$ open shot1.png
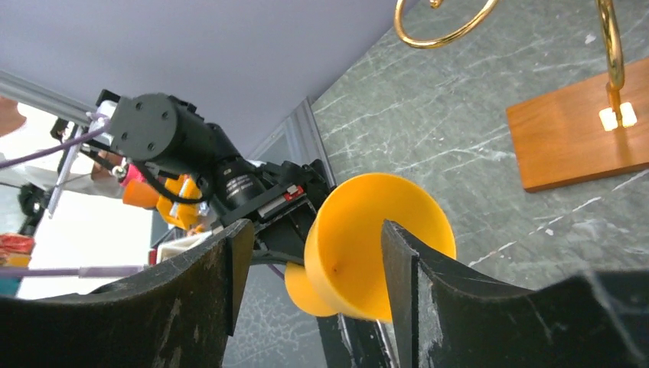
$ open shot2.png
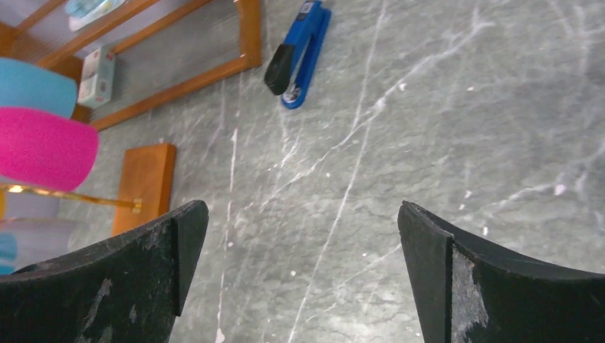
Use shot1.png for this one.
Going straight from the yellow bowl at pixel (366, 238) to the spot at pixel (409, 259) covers 15.3 centimeters.
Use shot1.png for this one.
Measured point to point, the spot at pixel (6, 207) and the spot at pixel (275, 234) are 332.4 centimeters apart.
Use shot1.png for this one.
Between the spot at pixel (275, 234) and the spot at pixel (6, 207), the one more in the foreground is the spot at pixel (275, 234).
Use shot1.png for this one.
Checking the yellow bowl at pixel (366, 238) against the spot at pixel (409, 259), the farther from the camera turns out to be the yellow bowl at pixel (366, 238).
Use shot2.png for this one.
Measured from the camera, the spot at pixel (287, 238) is 43.4 centimeters away.
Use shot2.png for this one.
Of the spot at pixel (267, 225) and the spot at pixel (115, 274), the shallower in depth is the spot at pixel (115, 274).
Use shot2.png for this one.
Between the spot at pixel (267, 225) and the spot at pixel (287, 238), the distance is 3.5 centimeters.
